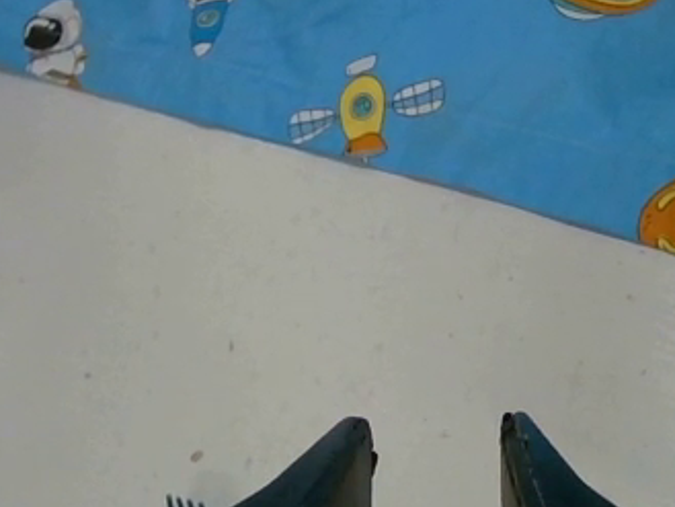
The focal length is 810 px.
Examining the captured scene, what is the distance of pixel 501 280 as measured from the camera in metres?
0.30

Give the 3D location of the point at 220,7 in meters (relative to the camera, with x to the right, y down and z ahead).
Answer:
(-0.053, -0.115, 0.404)

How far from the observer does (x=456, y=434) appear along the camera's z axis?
28.9cm

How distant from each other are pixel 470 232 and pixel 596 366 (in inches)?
2.83

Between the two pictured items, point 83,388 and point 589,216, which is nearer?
point 589,216

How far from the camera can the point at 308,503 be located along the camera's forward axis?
9.9 centimetres

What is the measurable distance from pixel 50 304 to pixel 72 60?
12.8 centimetres

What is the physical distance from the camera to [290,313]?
33.6 centimetres

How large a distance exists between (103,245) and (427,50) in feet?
0.56

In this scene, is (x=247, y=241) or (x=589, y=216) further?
(x=247, y=241)

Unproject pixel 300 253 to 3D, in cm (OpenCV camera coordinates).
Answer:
(-1.4, 0.0, 34.3)

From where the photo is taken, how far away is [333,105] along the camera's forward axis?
0.36 meters

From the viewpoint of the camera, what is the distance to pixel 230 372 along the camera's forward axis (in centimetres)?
34.0

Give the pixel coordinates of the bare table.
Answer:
(214, 282)

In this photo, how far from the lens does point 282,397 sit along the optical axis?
1.071ft

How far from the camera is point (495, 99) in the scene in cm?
32.5

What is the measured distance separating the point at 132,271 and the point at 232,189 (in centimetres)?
5.9

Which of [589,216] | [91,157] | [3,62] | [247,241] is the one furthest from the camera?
[3,62]
